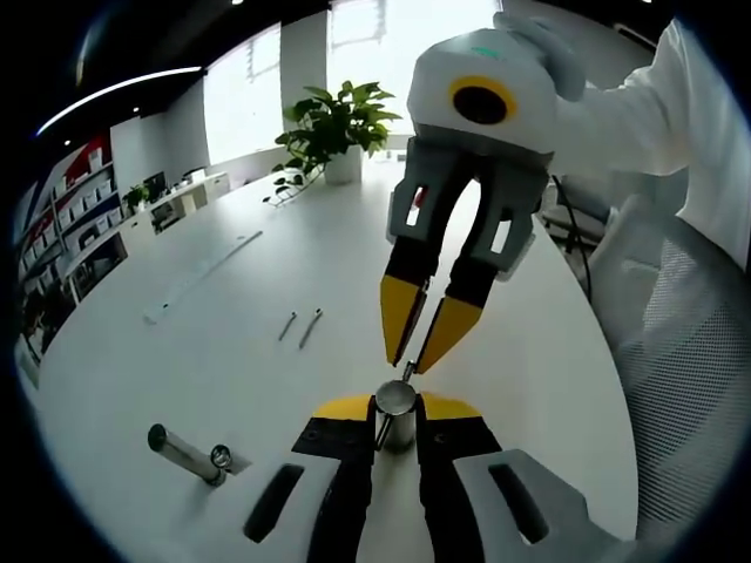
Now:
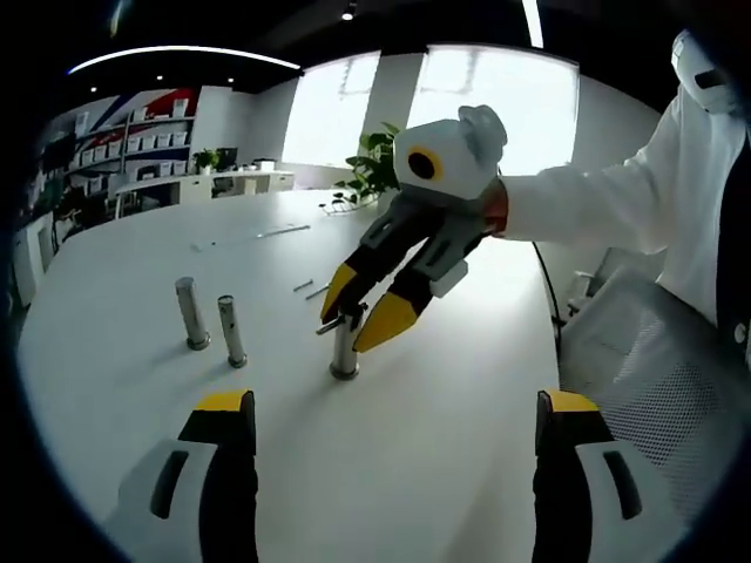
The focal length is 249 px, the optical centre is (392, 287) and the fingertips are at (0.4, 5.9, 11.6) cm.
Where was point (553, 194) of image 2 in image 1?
[590, 122]
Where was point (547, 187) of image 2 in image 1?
[587, 115]
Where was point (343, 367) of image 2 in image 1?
[399, 440]
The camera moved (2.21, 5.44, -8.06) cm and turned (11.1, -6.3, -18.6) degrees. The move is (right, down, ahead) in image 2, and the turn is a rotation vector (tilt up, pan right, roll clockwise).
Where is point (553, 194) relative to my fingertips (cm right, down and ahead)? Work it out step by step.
In image 1: (590, 122)
Lens distortion: too large to triangulate
Depth by eye ~ 18.8 cm
Right of the camera ~ 15.2 cm
Down from the camera ~ -8.8 cm
From the fingertips = (right, down, depth) - fingertips = (15.2, -8.8, 18.8) - (0.4, 5.9, 11.6) = (14.8, -14.7, 7.2) cm
Would closing now pinch that exact spot? no
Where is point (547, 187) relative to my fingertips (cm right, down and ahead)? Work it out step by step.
In image 1: (587, 115)
Lens distortion: too large to triangulate
Depth by eye ~ 18.9 cm
Right of the camera ~ 14.6 cm
Down from the camera ~ -9.5 cm
From the fingertips = (right, down, depth) - fingertips = (14.6, -9.5, 18.9) - (0.4, 5.9, 11.6) = (14.2, -15.4, 7.3) cm
Would closing now pinch that exact spot? no
